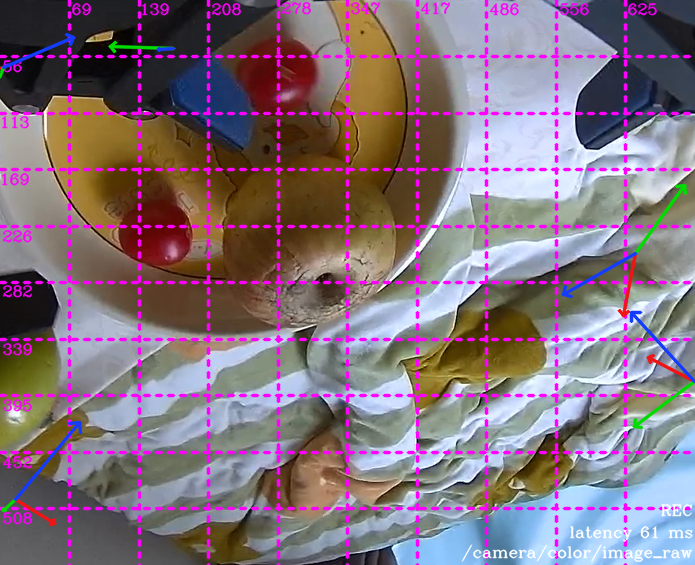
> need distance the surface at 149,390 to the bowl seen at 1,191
40.4 cm
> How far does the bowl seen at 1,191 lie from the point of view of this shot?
18.3 cm
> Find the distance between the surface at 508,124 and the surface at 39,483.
101.5 cm
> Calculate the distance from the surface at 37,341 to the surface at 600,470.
105.0 cm
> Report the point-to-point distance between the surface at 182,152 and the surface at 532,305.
46.7 cm
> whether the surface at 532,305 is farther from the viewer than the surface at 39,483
nope
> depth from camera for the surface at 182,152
21.8 cm
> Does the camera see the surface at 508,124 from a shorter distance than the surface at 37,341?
nope
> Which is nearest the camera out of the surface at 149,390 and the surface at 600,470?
the surface at 149,390
